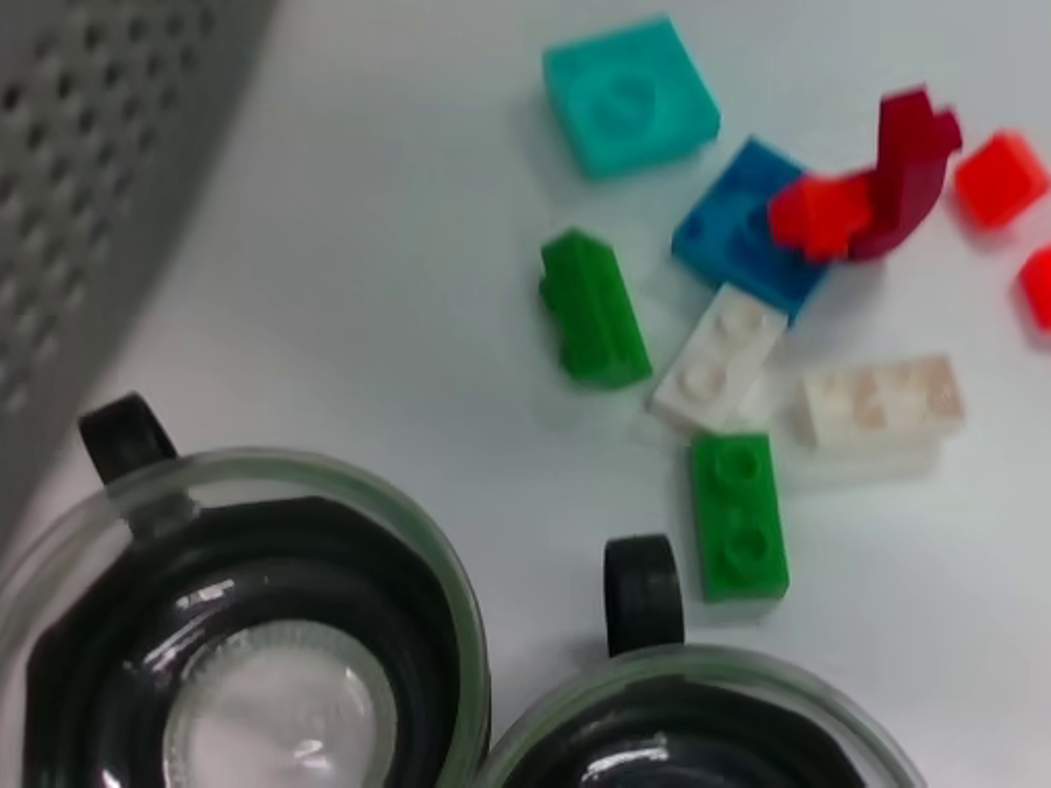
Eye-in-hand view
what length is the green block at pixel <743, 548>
3.0 centimeters

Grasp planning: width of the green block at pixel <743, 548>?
1.5 centimeters

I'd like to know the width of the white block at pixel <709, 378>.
1.6 centimeters

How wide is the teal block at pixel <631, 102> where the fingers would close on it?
3.4 centimeters

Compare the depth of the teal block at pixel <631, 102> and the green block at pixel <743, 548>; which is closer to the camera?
the green block

